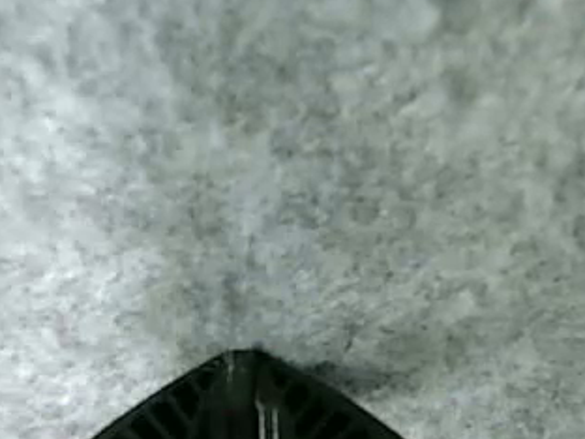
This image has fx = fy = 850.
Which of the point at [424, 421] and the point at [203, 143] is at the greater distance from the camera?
The point at [424, 421].
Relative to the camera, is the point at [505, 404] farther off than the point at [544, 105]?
Yes.
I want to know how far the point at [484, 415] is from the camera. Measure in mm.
~144 millimeters.
